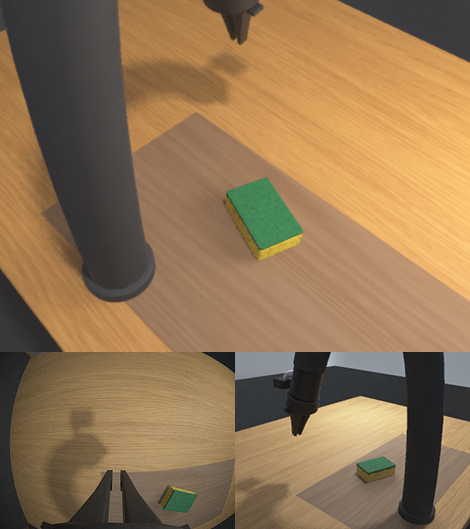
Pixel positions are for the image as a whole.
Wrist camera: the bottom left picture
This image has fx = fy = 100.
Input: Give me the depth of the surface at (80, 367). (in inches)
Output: 11.0 in.
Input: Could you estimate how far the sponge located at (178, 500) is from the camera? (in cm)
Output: 22.6 cm.
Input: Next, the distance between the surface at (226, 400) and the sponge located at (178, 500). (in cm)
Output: 47.0 cm.
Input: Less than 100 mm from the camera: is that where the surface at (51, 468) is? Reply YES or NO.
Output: NO.
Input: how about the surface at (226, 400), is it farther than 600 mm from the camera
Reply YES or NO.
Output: NO.
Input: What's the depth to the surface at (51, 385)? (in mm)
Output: 284 mm.
